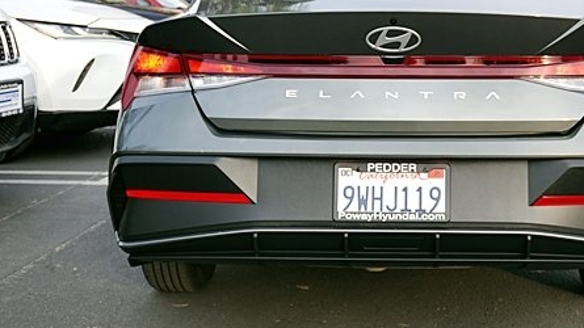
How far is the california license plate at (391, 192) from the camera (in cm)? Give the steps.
Opposite edges: (335, 191), (448, 193)
Physical span ≈ 30.3 cm
Span in the image = √((448 − 335)² + (193 − 191)²) = 113 px
Focal length ≈ 930 px
Distance from the camera = focal length × physical span / span in the image = 930 × 30.3 / 113 = 249.4 cm
